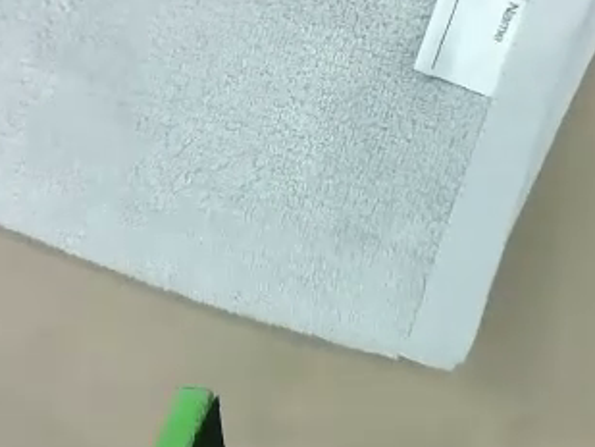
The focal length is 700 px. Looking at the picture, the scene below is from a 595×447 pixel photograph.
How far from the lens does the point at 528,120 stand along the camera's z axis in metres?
0.207

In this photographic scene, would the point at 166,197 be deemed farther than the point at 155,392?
No

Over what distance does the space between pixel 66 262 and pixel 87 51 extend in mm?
78

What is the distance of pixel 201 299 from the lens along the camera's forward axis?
0.246 meters

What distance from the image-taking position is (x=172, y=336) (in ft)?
0.833

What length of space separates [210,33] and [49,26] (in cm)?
5.8

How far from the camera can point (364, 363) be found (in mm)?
245

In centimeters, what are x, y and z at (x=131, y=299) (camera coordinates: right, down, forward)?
(-6.1, 2.8, 25.2)

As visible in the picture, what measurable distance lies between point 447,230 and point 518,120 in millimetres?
42

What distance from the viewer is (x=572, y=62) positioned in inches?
7.80

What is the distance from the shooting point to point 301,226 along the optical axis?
23.1cm

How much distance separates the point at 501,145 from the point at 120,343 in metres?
0.156

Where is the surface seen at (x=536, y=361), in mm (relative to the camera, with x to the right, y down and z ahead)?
(83, 49, 234)

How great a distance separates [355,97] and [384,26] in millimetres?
24

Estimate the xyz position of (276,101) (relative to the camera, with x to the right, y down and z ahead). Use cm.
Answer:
(-0.7, -3.8, 21.8)

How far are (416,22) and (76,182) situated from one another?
12.8cm

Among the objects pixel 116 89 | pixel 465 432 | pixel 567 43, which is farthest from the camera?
pixel 465 432

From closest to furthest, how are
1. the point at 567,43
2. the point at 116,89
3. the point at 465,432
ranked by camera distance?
the point at 567,43, the point at 116,89, the point at 465,432

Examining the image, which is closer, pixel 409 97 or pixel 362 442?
pixel 409 97

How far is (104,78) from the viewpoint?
8.84 inches

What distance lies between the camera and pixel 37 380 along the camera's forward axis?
274 mm

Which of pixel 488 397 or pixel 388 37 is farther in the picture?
pixel 488 397

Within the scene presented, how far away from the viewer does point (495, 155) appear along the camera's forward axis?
212 mm
